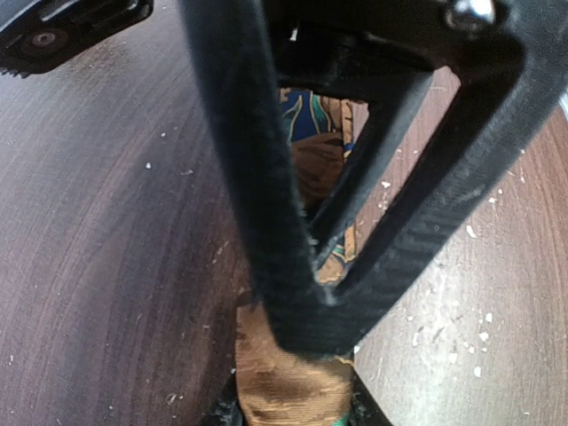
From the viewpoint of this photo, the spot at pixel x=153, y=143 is 0.150 metres away.
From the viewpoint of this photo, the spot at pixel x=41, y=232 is 0.129 metres away.
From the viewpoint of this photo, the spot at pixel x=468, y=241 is 0.119 metres away.
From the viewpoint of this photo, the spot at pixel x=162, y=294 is 0.113 metres away.
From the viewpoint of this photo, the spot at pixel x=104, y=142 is 0.154 metres away.
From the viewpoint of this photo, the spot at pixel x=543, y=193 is 0.129 metres away.
